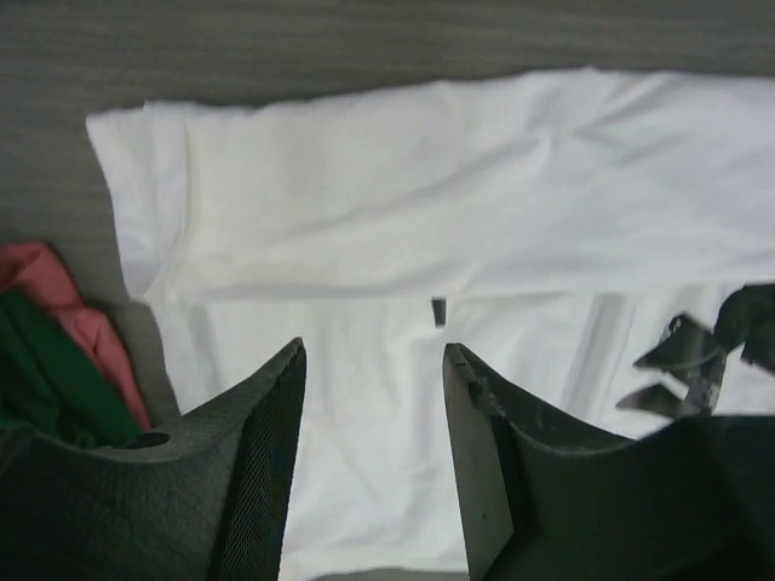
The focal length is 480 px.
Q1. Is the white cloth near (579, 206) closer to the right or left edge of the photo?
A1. right

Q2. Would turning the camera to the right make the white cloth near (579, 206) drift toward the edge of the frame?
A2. no

